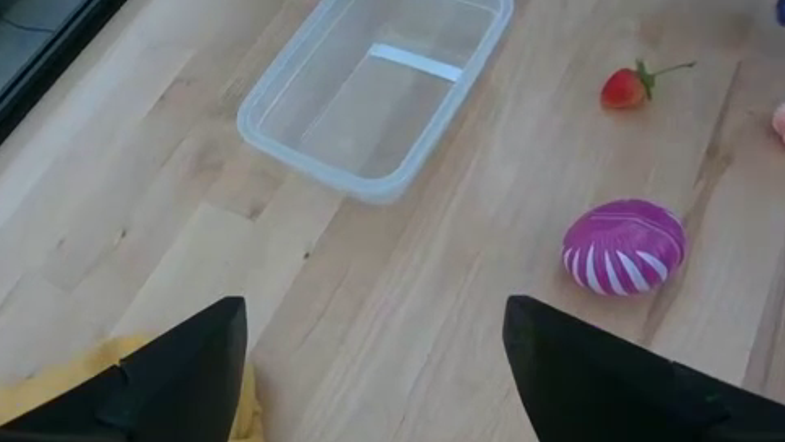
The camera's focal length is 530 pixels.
Seen from the wrist camera, is moving the yellow cloth at (0, 405) toward the purple-and-white striped ball a move to the right or to the left? Answer: right
To reach the small strawberry at (629, 83), which way would the yellow cloth at (0, 405) need to slide across the image, right or left? Answer: right
Suppose the gripper extends 30 cm forward. Do the fingertips end up short of the point level with the purple-and-white striped ball? Return a boolean. Answer: False
Which way does the yellow cloth at (0, 405) have to go in the picture to reach the purple-and-white striped ball? Up or down? Answer: up
